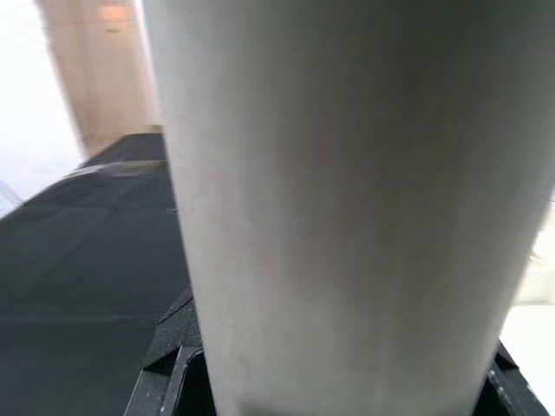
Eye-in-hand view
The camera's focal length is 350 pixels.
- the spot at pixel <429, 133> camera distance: 0.038 metres
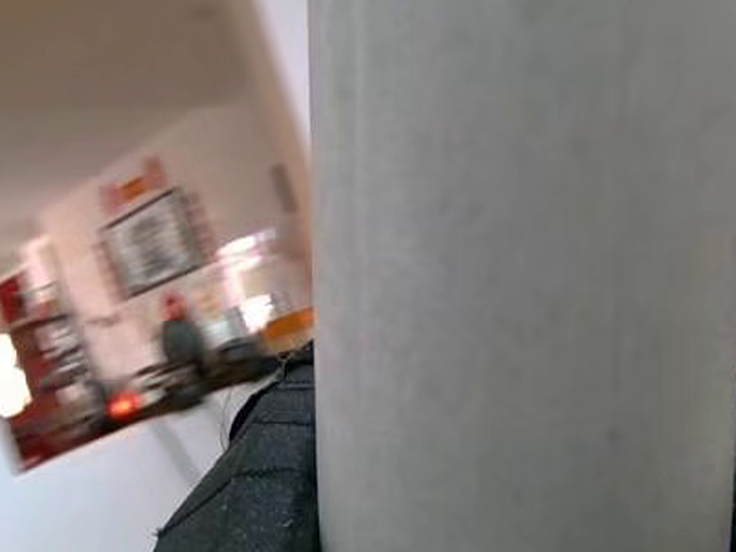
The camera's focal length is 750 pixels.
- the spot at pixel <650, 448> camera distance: 0.054 metres
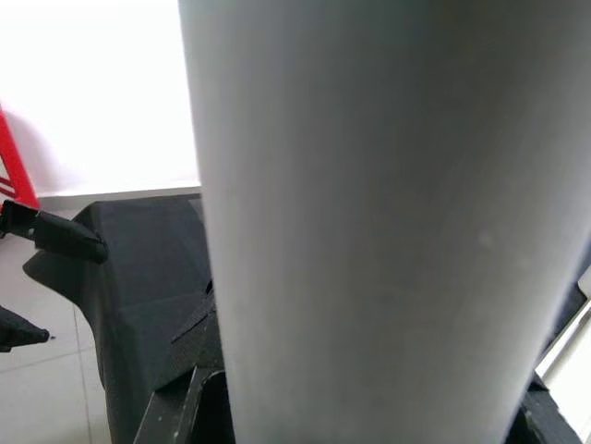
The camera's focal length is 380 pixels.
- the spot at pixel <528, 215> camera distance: 0.044 metres
